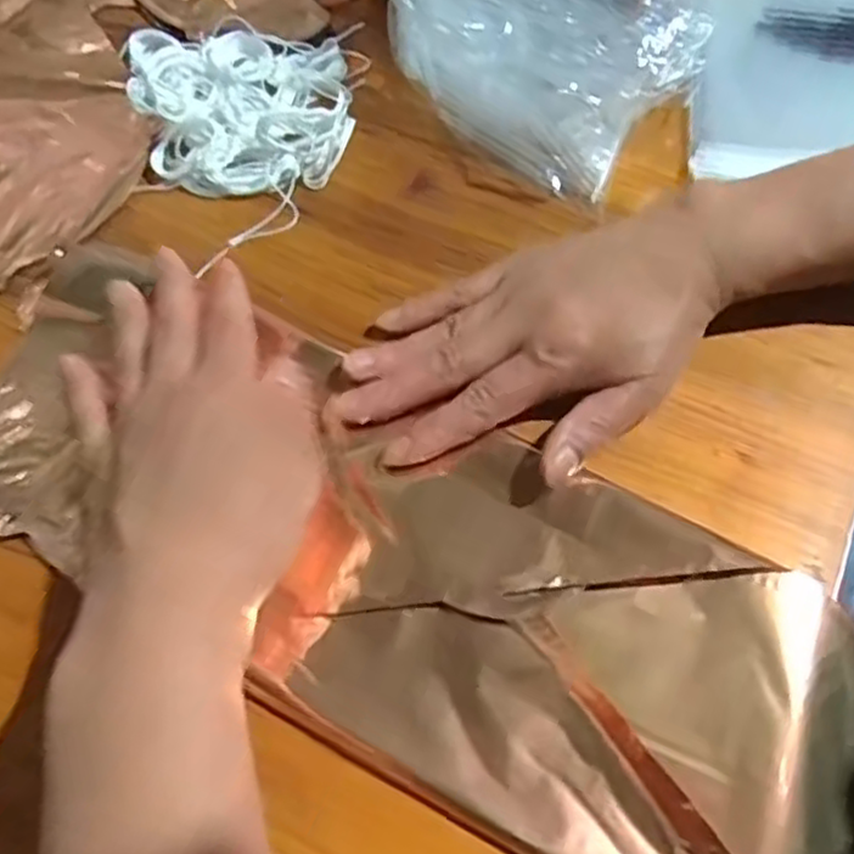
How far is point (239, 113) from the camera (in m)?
0.411
